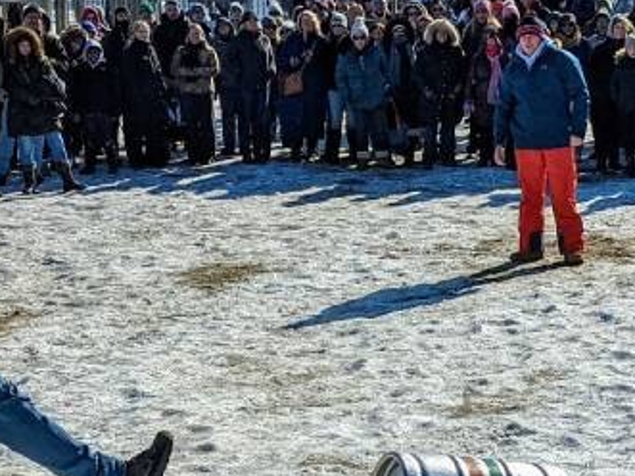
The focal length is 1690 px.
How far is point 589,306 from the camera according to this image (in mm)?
10239

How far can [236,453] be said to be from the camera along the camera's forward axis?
294 inches

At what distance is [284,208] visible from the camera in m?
14.6

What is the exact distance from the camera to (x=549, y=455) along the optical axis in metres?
7.29

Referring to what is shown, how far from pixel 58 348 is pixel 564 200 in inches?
145

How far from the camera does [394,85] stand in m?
16.7

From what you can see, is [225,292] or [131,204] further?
[131,204]

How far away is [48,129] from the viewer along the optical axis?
15.6 m

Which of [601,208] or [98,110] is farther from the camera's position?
[98,110]

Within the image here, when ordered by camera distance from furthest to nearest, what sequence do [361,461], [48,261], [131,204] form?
[131,204] → [48,261] → [361,461]

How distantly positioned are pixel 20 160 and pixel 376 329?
22.1ft

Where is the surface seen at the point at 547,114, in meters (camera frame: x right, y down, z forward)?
(1.54, -0.83, 11.28)

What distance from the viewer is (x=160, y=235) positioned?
13.5 metres

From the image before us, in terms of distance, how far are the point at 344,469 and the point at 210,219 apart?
7.16 meters

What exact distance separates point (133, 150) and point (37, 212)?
103 inches

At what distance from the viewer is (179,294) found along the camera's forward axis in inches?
439

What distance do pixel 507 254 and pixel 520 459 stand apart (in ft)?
15.9

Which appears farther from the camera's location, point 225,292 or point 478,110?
point 478,110

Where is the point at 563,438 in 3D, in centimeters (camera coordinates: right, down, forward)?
(110, 89, 753)

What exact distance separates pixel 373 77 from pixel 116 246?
455 cm

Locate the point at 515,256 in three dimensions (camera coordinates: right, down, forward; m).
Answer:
(1.39, 0.13, 11.81)

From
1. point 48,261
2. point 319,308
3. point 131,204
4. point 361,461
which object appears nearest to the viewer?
point 361,461

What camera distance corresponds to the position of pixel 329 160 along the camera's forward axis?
676 inches
